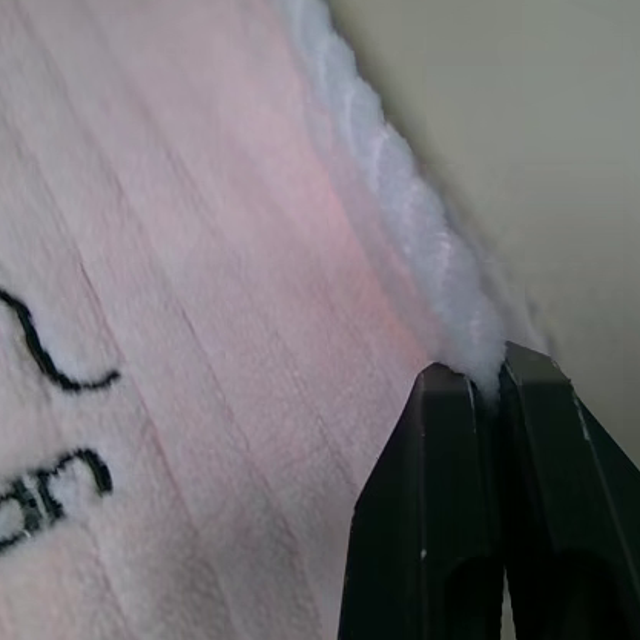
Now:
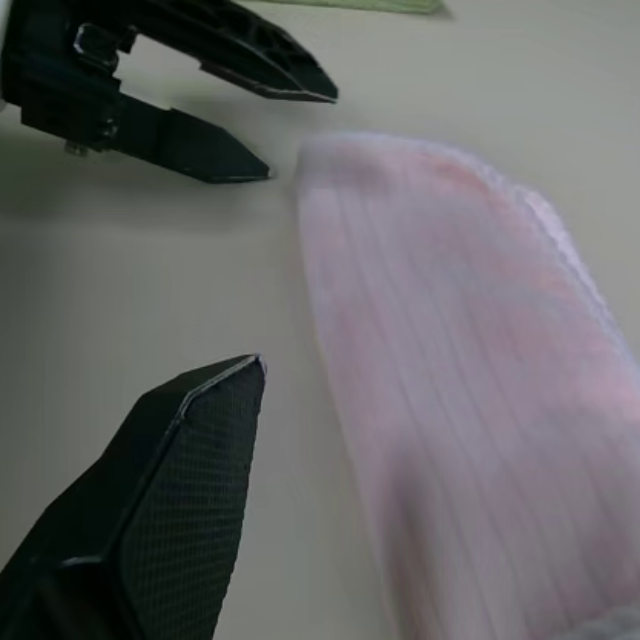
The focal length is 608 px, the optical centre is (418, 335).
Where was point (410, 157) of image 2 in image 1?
out of view
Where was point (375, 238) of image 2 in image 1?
out of view
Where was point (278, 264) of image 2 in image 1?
out of view
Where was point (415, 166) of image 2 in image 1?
out of view
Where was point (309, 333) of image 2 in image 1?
out of view
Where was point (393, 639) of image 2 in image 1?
out of view
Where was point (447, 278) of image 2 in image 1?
out of view
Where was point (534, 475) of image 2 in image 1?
out of view
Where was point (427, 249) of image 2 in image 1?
out of view
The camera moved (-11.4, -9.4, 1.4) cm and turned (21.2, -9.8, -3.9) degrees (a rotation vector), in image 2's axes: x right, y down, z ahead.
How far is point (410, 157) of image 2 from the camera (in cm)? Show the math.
Match in image 1: out of view, so can't triangulate
Depth by eye ~ 29.8 cm
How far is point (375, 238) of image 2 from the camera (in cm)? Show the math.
Match in image 1: out of view, so can't triangulate
Depth by eye ~ 25.4 cm
